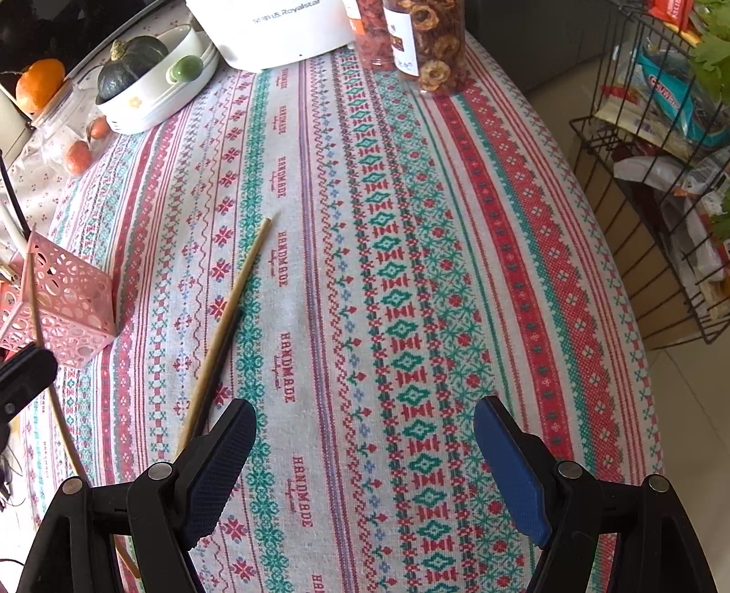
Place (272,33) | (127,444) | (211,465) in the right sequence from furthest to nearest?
(272,33) → (127,444) → (211,465)

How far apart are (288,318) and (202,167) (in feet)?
0.60

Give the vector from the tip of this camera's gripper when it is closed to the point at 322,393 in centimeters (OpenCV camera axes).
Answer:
(-2.6, 1.1, 5.1)

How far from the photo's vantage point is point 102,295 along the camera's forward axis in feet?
0.75

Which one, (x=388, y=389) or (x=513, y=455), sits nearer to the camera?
(x=513, y=455)

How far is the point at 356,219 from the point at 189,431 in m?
0.17

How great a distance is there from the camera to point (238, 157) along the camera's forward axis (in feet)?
0.85

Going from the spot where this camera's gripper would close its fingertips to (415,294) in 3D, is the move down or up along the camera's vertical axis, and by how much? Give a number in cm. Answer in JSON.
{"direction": "up", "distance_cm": 4.3}

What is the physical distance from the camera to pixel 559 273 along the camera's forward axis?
6.69 inches

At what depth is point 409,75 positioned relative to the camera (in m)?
0.23

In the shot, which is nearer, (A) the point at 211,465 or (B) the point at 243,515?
(A) the point at 211,465

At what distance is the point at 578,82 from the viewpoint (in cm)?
58.6

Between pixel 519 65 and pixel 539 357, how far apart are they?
637 millimetres

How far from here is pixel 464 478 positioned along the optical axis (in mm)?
149

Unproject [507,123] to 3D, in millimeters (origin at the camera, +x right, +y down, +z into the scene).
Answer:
(108, -141, 216)

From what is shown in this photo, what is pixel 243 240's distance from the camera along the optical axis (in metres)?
0.23

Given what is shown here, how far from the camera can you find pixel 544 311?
0.17 metres

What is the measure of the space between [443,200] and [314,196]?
0.293 feet

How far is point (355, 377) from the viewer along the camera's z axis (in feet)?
0.59

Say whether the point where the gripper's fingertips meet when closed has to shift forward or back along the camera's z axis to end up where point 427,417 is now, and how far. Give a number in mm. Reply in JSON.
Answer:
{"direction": "forward", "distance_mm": 35}

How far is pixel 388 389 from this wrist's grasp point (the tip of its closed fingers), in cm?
4.6

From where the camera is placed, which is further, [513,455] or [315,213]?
[315,213]

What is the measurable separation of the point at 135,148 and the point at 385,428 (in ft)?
1.36

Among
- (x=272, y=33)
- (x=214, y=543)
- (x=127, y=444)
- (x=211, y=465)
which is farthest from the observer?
(x=272, y=33)

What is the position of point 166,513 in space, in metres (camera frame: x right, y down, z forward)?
(-0.045, 0.047, 0.055)

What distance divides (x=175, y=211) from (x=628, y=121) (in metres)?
0.46

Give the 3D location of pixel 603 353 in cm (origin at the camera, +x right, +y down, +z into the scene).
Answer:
(12.9, 2.6, 15.0)
